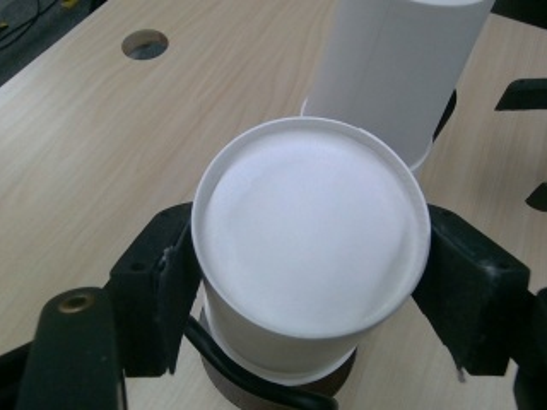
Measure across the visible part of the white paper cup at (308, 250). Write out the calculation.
True size ≈ 5.2 cm
Endpoints: (215, 158), (380, 322)
Size in pixels = √((380 − 215)² + (322 − 158)²) = 233 px
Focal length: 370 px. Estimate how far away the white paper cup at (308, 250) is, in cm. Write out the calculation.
Distance from the camera = focal length × true size ÷ size in pixels = 370 × 5.2 ÷ 233 = 8.3 cm
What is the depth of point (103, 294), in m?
0.07
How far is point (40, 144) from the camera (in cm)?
32.8
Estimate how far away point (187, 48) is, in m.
0.39
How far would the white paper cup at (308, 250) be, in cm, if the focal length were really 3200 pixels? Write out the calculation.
Distance from the camera = focal length × true size ÷ size in pixels = 3200 × 5.2 ÷ 233 = 71.4 cm
